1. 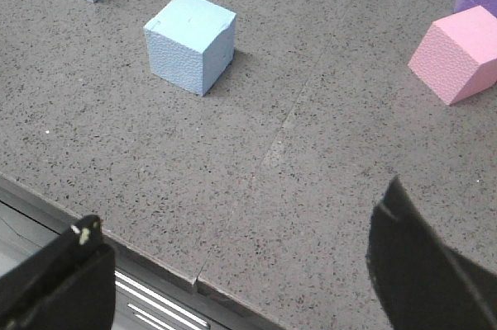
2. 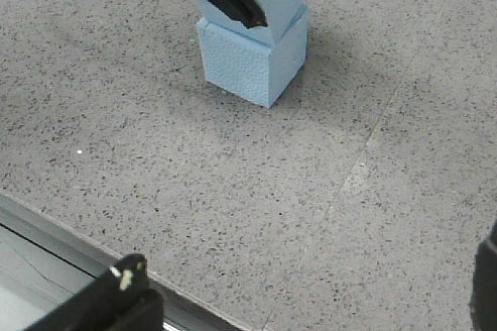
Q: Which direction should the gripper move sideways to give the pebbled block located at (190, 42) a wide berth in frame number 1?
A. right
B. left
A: A
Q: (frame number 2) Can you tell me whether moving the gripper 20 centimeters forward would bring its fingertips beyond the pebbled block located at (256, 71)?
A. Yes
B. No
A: B
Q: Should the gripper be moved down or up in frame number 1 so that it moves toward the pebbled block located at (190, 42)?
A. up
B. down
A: A
